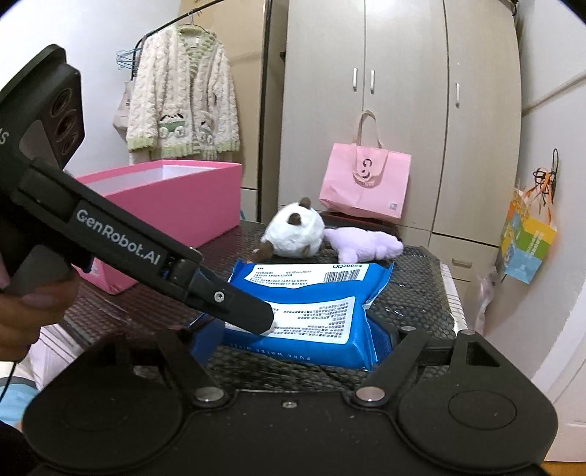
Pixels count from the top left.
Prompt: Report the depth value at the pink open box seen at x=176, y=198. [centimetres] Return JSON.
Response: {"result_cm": 31.9}

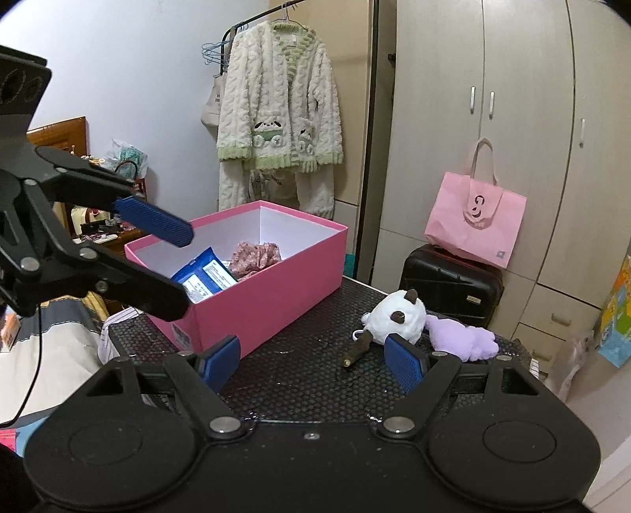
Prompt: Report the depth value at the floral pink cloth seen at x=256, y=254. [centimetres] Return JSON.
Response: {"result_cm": 46.0}

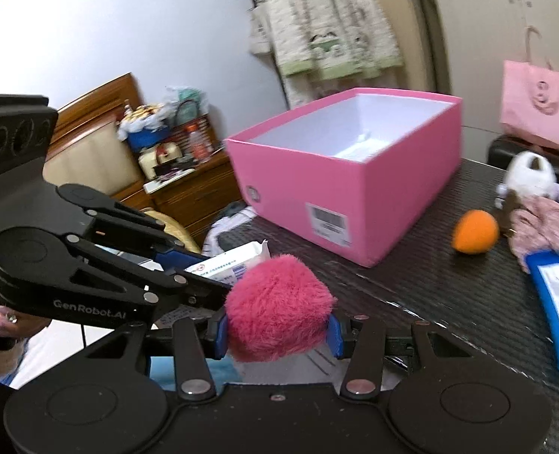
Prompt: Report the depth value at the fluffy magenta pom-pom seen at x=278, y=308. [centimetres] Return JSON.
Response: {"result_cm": 11.7}

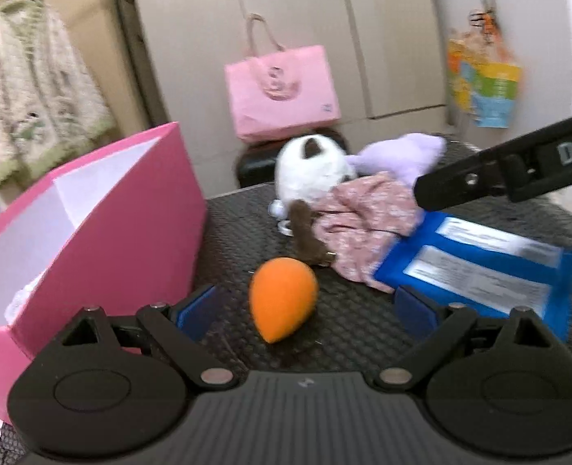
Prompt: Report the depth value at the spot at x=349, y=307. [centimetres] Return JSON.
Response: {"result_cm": 19.1}

